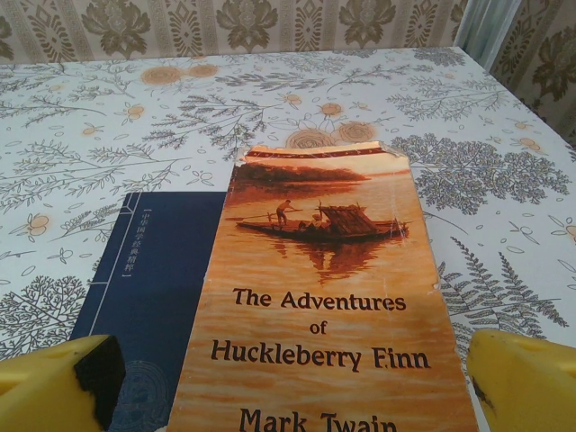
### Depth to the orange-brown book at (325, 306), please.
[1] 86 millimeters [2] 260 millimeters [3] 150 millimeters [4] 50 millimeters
3

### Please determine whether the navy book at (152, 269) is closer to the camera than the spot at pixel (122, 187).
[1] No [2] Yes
2

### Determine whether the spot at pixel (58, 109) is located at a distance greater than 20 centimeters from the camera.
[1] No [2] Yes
2

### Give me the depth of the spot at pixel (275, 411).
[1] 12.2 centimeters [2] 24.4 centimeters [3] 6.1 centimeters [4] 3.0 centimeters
1

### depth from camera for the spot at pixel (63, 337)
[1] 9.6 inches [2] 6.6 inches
2

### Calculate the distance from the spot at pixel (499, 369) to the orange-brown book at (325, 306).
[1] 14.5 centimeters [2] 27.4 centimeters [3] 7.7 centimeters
3

